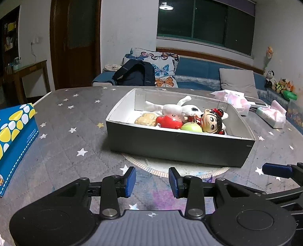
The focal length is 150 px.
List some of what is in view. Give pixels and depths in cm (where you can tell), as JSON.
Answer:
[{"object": "tan toy", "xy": [145, 118], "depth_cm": 32.1}, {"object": "black-haired doll", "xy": [212, 120], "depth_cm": 31.3}, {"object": "red round toy", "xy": [169, 121], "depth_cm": 31.1}, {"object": "green apple", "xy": [191, 127]}, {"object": "white plush rabbit", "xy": [181, 108], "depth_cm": 37.3}, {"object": "dark open box", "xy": [179, 148], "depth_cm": 25.2}]

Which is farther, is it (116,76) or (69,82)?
(69,82)

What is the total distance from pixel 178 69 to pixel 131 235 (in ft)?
6.53

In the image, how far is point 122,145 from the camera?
0.27 meters

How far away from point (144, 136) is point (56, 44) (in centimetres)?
245.8

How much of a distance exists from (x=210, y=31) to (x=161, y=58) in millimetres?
1558

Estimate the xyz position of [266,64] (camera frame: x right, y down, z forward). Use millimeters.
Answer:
(2133, -1166, 1956)

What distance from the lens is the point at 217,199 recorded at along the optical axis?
0.07 metres

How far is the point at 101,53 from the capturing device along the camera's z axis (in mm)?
1869

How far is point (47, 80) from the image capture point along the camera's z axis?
1.96 m

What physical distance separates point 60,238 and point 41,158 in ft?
0.98

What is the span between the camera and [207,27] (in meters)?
2.22

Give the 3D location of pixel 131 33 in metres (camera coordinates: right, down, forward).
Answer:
(-0.283, -1.255, 1.753)

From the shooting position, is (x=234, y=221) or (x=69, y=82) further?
(x=69, y=82)

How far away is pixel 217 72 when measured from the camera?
189.5 centimetres

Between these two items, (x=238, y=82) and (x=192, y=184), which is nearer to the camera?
(x=192, y=184)

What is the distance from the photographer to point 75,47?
195.5cm

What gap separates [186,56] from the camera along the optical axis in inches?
82.56
